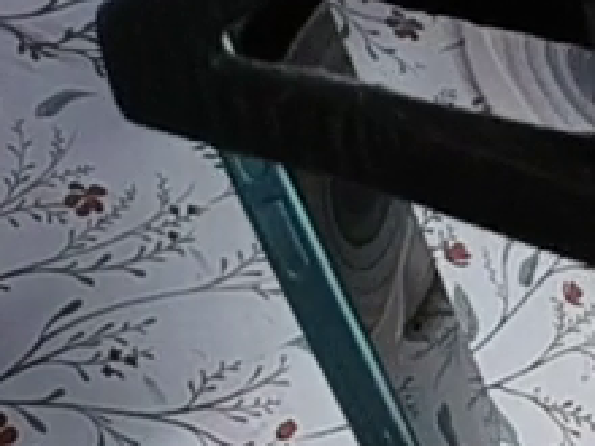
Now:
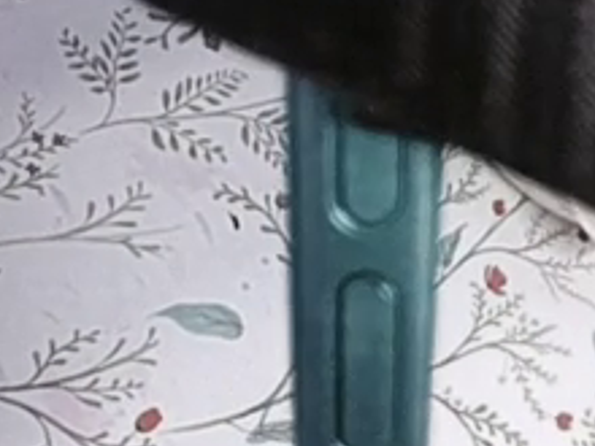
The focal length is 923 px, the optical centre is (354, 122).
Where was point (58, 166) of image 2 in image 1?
[193, 231]
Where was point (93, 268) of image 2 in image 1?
[230, 311]
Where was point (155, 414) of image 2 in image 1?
[291, 425]
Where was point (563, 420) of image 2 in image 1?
out of view
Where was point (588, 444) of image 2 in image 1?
out of view
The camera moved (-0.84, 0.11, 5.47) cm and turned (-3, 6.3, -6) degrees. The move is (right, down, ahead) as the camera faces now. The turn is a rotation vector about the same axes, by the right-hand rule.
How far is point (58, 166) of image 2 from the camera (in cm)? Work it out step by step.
Match in image 1: (193, 231)
Lens distortion: too large to triangulate
Depth by eye ~ 24.6 cm
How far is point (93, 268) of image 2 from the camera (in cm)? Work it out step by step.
Match in image 1: (230, 311)
Lens distortion: too large to triangulate
Depth by eye ~ 23.8 cm
